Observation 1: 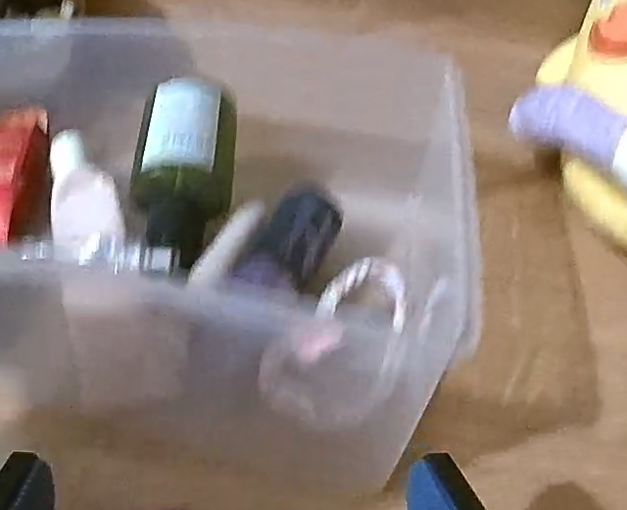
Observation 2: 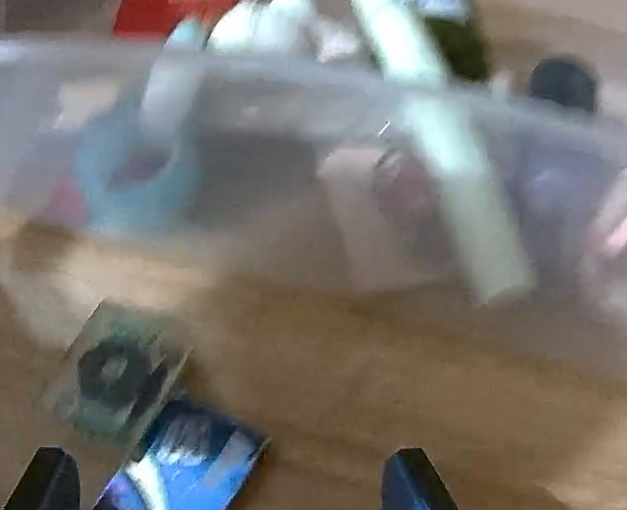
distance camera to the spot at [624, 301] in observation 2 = 0.12 m
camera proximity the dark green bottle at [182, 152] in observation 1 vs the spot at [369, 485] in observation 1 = the spot at [369, 485] in observation 1
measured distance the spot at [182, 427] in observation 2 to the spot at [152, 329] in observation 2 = 0.03 m
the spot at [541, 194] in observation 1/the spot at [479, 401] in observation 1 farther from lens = the spot at [541, 194] in observation 1
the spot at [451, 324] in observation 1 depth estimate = 0.13 m
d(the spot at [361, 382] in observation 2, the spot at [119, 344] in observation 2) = 0.06 m
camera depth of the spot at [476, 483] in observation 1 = 0.18 m
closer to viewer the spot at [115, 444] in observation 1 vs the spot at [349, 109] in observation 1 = the spot at [115, 444] in observation 1
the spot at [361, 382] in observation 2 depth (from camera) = 0.15 m
